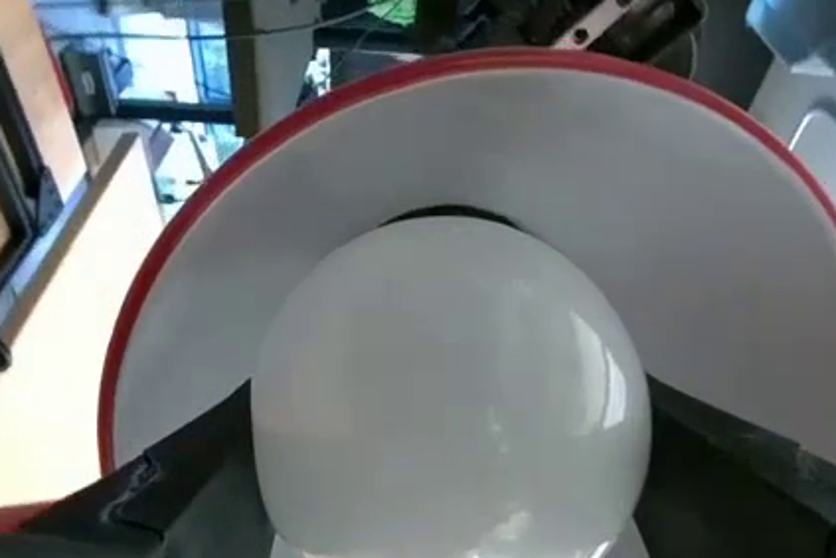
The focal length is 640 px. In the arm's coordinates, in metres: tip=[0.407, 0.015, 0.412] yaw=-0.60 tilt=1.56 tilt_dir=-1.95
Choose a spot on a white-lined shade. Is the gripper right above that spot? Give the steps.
White-lined shade: at (775, 258)
Spot straight below the gripper: (455, 398)
Offset right in the picture ≈ 0.027 m
Offset up in the picture ≈ -0.006 m, ignoring height (the point only appears above the landing spot because of the viewpoint)
Picture right, in the arm's axes = (cos(yaw), sin(yaw)) = (cos(-0.60), sin(-0.60)) = (0.825, -0.565)
Picture up, in the arm's axes = (-sin(yaw), cos(yaw)) = (0.565, 0.825)
Move = offset right · picture right + offset up · picture up = 0.027 · (0.825, -0.565) + (-0.006) · (0.565, 0.825) = (0.019, -0.020) m
Goal = tip + move = (0.407, 0.015) + (0.019, -0.020) = (0.426, -0.005) m
Length of the move = √(0.019² + (-0.020)²) = 0.028 m
Lined up (within 0.02 m)? 0.028 ≥ 0.02, so no
